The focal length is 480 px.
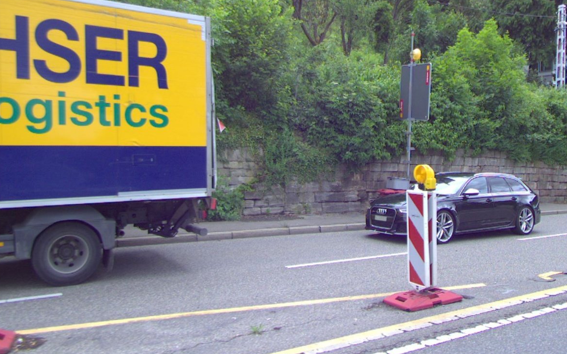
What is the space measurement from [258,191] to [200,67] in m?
6.18

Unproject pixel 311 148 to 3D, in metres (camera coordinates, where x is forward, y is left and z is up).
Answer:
(13.46, -0.81, 0.78)

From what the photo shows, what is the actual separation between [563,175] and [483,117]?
684cm

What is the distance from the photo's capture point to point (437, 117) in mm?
15592

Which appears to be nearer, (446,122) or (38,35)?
(38,35)

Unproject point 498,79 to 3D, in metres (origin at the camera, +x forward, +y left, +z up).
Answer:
(16.75, -7.81, 3.41)

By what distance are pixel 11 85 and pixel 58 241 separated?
1.94 metres

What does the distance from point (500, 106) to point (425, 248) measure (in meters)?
13.9

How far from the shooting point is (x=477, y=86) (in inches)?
688

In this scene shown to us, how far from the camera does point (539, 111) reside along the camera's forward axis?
726 inches

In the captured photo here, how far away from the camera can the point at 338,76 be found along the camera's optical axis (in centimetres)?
1442

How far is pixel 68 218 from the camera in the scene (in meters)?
6.02

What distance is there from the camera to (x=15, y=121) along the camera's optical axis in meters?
5.69

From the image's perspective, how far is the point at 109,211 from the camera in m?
6.59

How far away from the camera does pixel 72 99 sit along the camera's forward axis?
597 centimetres

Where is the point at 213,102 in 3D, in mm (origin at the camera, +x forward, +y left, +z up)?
(6897, 996, 1037)

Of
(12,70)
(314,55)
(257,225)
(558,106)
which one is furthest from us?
(558,106)

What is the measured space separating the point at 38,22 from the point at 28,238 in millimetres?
2442

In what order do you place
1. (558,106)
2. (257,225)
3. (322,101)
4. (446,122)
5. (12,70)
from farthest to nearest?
(558,106)
(446,122)
(322,101)
(257,225)
(12,70)

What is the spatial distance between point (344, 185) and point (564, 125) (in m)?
12.0

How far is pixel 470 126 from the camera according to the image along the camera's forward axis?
16326mm

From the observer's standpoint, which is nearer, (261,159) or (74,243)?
(74,243)

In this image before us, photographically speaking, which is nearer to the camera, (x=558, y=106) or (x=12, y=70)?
(x=12, y=70)
